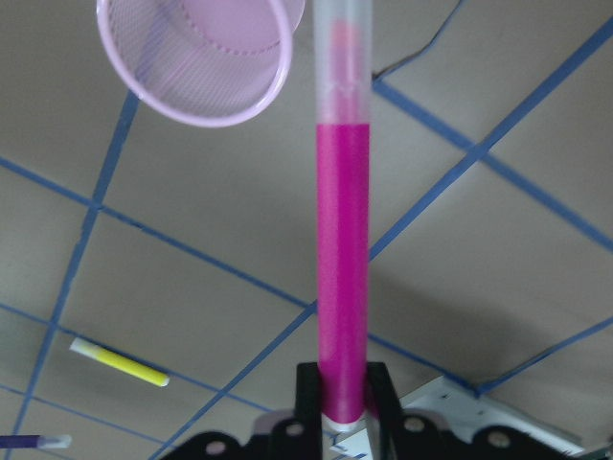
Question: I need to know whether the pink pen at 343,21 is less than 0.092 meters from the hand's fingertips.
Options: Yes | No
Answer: No

